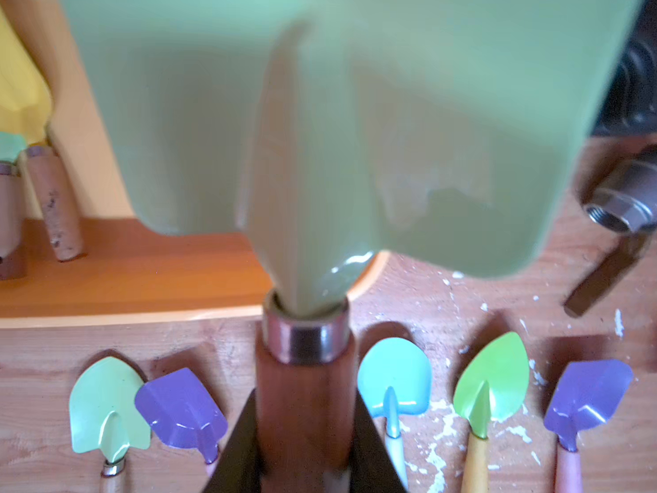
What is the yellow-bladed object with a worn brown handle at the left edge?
It looks like a small toy-like shovel or garden trowel.
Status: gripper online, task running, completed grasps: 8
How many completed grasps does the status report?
8 grasps
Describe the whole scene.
A camera looks down on a wooden surface with several small, colorful shovels, while a large pale green one is held up close in front of the lens. An orange container holding more tools sits at the upper left. A grey metallic-looking part and a black object are at the right.
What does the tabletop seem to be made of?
It seems to be made of wood.
I need to know: is point <590, 196> over 150 millimeters from the camera? Answer in JSON.
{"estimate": true}
In this image, is point <170, 405> over 200 millimeters away from the camera? Answer in JSON.
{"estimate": true}
What's the distance from my viewpoint to the storage box at <78, 294>? [mm] Answer in JSON.
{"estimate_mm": 212}
